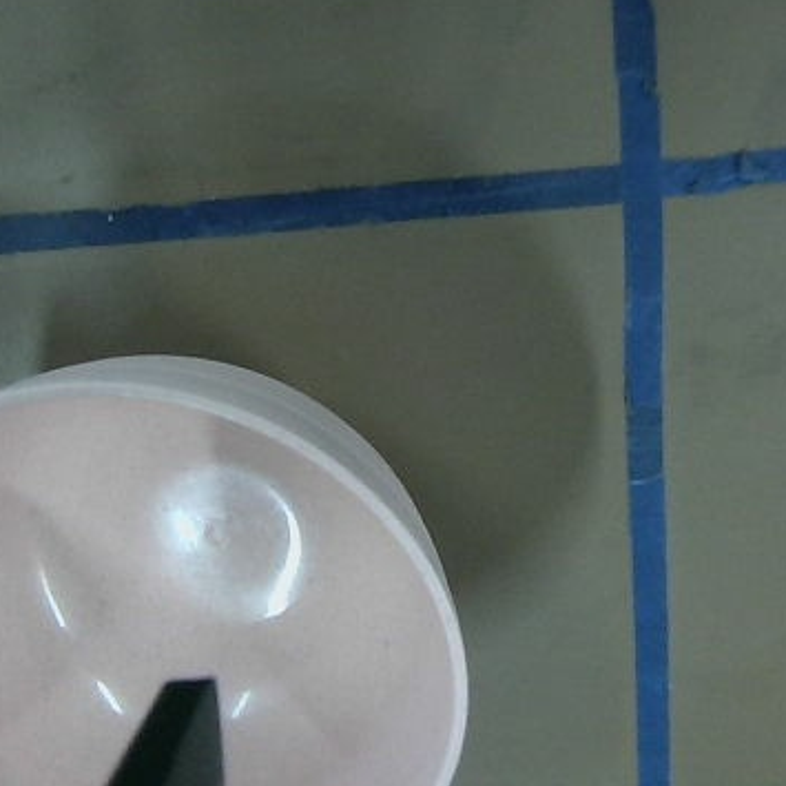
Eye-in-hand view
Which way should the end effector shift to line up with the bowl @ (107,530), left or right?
Looks like left.
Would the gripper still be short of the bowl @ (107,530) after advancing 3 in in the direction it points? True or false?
true
